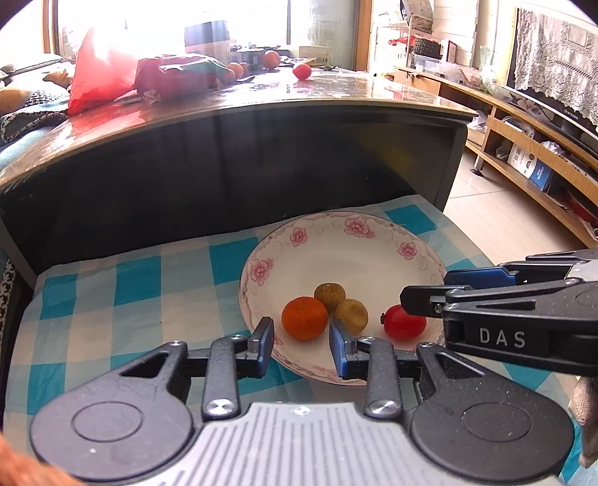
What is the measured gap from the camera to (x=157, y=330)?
0.727 feet

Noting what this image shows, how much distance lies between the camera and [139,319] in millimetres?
227

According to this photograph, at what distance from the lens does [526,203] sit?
971 mm

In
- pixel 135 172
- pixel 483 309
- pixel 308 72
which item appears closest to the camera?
pixel 483 309

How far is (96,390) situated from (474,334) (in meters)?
0.132

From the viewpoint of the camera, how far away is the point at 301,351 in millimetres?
204

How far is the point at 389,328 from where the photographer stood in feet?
0.669

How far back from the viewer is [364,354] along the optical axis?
10.4 centimetres

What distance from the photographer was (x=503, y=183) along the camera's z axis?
1.081 meters

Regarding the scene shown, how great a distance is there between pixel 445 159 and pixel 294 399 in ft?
1.205

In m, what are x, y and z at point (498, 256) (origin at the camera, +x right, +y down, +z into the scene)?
(0.613, -0.009, 0.712)

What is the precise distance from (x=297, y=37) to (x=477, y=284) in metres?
2.731

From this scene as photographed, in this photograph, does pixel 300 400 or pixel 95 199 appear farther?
pixel 95 199

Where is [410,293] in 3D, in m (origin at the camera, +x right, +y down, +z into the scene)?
(0.069, 0.021, 0.166)

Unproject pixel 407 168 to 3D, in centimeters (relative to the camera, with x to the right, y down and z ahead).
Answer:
(14.2, -12.1, 34.0)

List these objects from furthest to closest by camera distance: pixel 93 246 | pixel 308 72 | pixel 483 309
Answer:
pixel 308 72 → pixel 93 246 → pixel 483 309

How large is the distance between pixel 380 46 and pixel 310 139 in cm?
221.3

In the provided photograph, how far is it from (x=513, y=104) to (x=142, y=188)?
1.640 metres

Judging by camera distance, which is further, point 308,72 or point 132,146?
point 308,72

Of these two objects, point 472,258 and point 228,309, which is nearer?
point 228,309

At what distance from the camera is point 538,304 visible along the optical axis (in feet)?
0.237

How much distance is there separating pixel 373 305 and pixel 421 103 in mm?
239

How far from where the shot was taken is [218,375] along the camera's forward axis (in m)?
0.074
